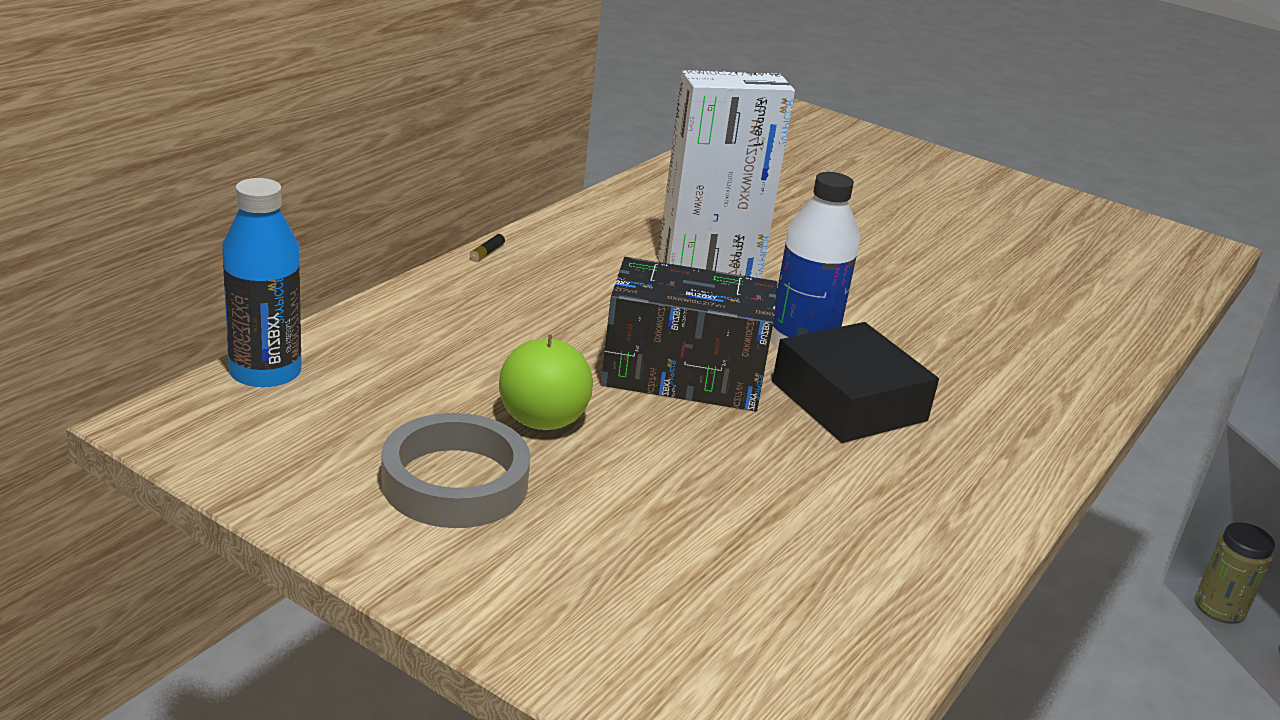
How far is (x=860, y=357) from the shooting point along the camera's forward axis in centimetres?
103.6

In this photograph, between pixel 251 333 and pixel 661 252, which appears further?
pixel 661 252

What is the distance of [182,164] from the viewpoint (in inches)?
51.09

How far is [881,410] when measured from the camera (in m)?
1.006

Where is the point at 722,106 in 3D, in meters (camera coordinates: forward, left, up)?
(1.124, -0.069, 0.212)

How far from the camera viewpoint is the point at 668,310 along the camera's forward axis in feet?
3.261

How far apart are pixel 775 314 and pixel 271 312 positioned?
0.406 m

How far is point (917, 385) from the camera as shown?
1013 millimetres

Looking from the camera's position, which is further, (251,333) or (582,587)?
(251,333)

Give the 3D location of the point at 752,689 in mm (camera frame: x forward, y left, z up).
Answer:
(771, -65, -189)

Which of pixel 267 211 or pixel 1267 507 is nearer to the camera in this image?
pixel 267 211

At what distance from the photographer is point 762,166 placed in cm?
116.2

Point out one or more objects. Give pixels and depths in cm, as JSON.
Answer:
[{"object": "box", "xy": [689, 333], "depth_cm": 100.1}]

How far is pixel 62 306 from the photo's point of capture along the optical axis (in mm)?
1242

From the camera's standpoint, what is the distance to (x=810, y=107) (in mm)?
1639

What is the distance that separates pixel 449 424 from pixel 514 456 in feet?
0.192

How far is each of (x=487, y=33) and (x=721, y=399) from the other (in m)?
0.762

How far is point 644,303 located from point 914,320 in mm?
307
